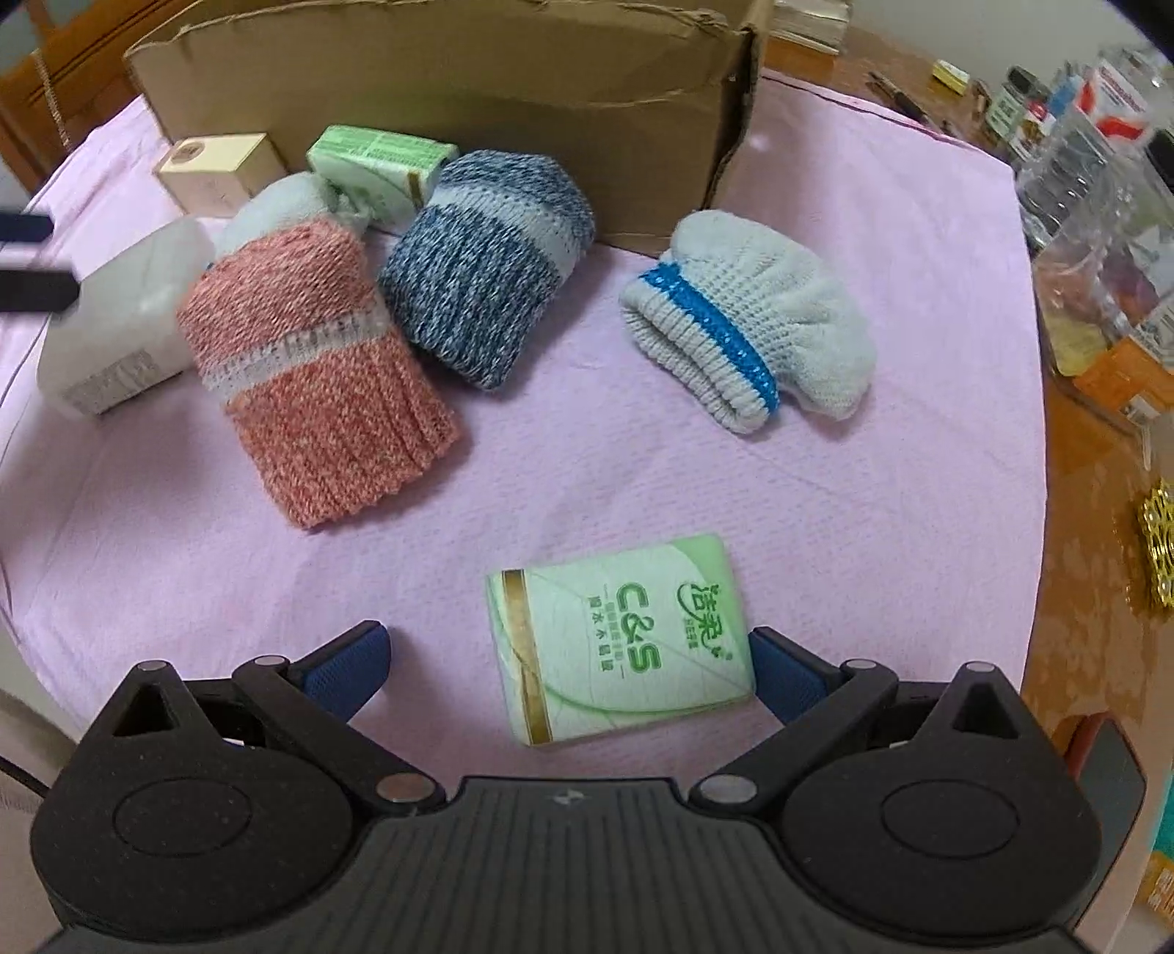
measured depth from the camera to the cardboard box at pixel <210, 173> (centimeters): 17.3
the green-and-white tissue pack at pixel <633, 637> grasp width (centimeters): 4.4
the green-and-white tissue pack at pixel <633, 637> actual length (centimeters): 6.2
